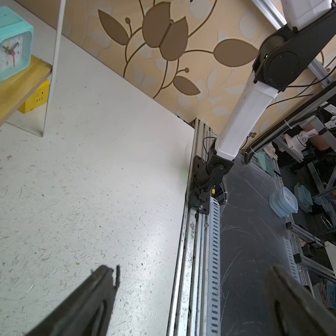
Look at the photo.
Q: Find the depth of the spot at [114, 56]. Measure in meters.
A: Maybe 0.709 meters.
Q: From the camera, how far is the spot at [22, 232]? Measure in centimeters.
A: It's about 33.3 centimeters away.
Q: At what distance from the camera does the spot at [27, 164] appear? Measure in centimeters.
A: 38.6 centimeters, roughly.
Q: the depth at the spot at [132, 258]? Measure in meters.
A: 0.391 meters or so.
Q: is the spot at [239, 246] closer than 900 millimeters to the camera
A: Yes.
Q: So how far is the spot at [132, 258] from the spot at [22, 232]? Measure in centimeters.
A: Around 18.5 centimeters, point to point.
